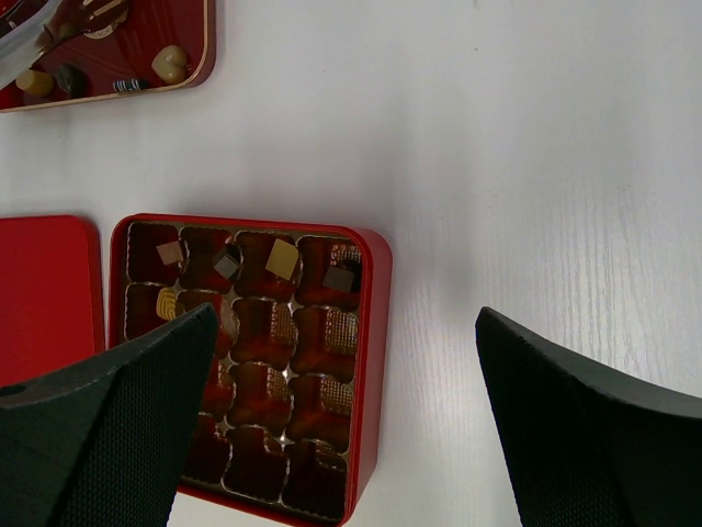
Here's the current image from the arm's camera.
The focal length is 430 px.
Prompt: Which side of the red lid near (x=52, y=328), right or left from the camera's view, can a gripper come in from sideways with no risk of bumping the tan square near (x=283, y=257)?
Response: Left

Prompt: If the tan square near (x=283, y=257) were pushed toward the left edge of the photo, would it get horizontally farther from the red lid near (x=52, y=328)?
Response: No

